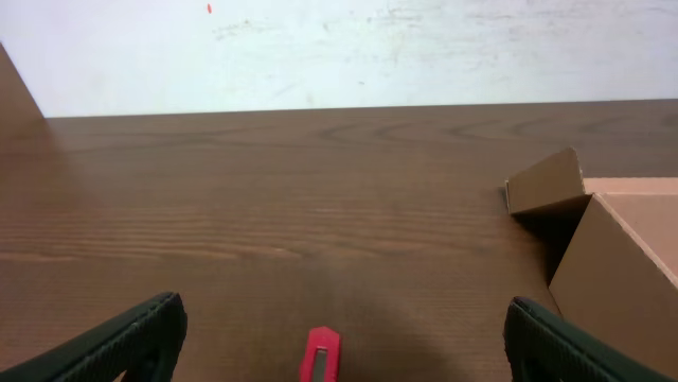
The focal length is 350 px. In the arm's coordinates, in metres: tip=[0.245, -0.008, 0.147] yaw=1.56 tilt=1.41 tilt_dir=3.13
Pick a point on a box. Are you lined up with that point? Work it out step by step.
Box: at (612, 287)
Spot straight below the gripper: below the image
Offset right in the image ≈ 0.168 m
Offset up in the image ≈ 0.082 m
Image right, in the arm's axes = (cos(yaw), sin(yaw)) = (cos(1.56), sin(1.56)) = (0.011, 1.000)
Image up, in the arm's axes = (-sin(yaw), cos(yaw)) = (-1.000, 0.011)
Move = offset right × image right + offset up × image up = 0.168 × (0.011, 1.000) + 0.082 × (-1.000, 0.011) = (-0.080, 0.169) m
Target = tip + move = (0.245, -0.008) + (-0.080, 0.169) = (0.165, 0.161) m
Length of the move = √((-0.080)² + 0.169²) = 0.187 m
Lined up (within 0.02 m)? 0.187 ≥ 0.02, so no
